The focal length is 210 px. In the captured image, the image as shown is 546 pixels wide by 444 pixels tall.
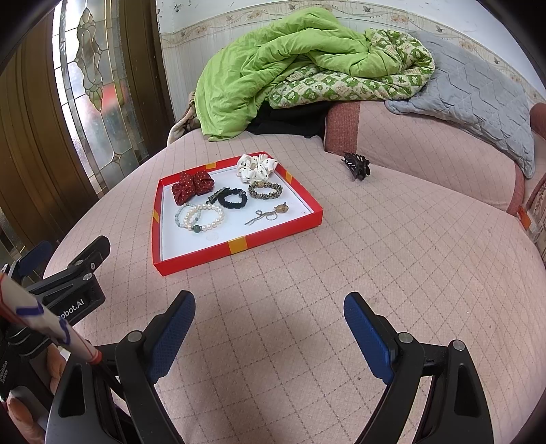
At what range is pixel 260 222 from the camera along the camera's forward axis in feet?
1.12

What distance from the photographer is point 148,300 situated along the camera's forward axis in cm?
24.8

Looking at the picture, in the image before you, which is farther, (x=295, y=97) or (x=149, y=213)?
(x=295, y=97)

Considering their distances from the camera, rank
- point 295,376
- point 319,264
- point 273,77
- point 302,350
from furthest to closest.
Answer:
1. point 273,77
2. point 319,264
3. point 302,350
4. point 295,376

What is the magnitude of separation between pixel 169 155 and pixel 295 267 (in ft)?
1.86

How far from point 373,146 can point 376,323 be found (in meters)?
0.58

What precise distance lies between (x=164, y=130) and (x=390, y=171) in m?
1.10

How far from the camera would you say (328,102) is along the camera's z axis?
529mm

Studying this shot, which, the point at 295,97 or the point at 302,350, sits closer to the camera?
the point at 302,350

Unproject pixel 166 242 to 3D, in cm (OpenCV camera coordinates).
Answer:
(-17.2, 1.1, 32.1)

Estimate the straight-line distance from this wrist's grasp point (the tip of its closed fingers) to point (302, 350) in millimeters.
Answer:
122

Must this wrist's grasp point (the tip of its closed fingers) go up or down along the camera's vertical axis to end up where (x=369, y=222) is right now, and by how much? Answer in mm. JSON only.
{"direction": "up", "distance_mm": 61}

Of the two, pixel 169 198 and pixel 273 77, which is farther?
pixel 273 77

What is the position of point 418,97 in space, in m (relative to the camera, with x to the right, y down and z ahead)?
(0.430, -0.398, 0.390)

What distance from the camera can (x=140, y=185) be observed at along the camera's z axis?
482 mm

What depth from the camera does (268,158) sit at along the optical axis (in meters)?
0.42

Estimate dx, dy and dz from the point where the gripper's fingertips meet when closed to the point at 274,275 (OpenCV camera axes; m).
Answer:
(0.005, 0.017, 0.152)

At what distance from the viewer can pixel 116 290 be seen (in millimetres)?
256

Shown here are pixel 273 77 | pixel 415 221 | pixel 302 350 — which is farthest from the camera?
pixel 273 77

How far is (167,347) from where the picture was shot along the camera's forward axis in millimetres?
71

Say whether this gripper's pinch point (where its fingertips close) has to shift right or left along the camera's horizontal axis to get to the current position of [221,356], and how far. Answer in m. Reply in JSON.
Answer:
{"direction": "left", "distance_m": 0.054}

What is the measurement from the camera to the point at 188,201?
0.40 meters

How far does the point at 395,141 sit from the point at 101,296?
672mm

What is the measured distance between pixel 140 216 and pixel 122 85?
31.81 inches

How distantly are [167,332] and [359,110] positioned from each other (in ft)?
2.14

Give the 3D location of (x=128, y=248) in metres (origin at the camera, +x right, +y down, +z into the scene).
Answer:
(-0.258, 0.023, 0.320)

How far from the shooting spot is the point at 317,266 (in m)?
0.29
